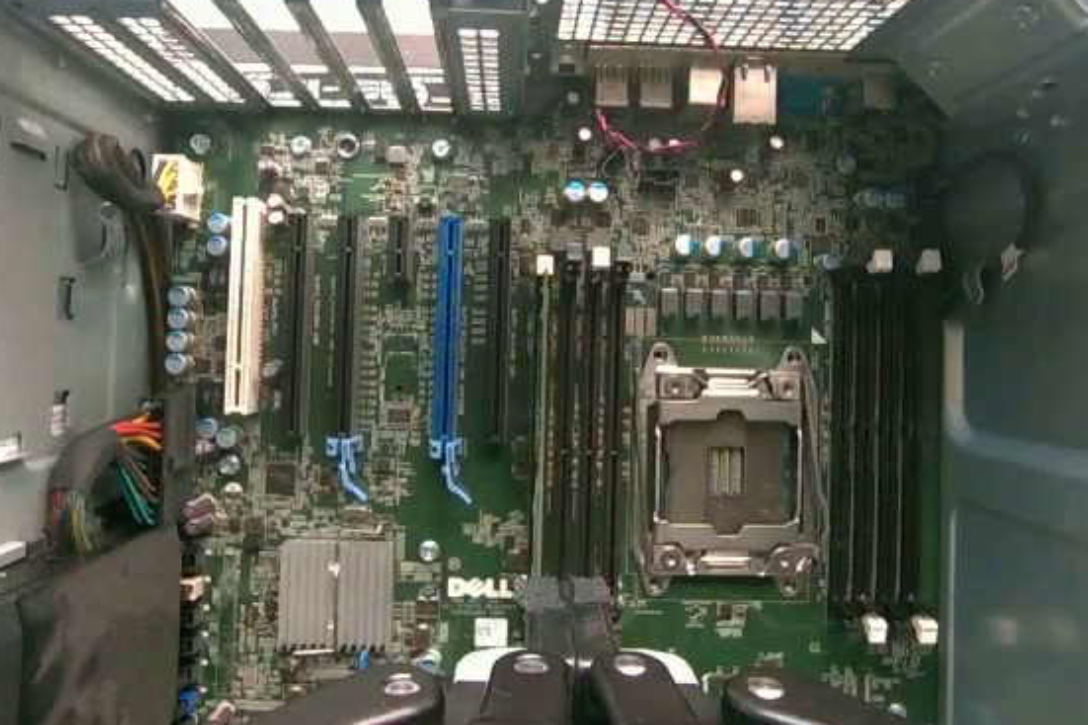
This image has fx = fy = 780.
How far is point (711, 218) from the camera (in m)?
0.327
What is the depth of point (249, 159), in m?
0.324
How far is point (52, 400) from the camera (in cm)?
25.6
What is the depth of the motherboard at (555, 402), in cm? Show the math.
Real span ≈ 30.6 cm
Edge pixels: (198, 402), (936, 402)
Apparent span = 936 − 198 = 738 px
Distance = focal length × real span ÷ apparent span = 780 × 30.6 ÷ 738 = 32.3 cm
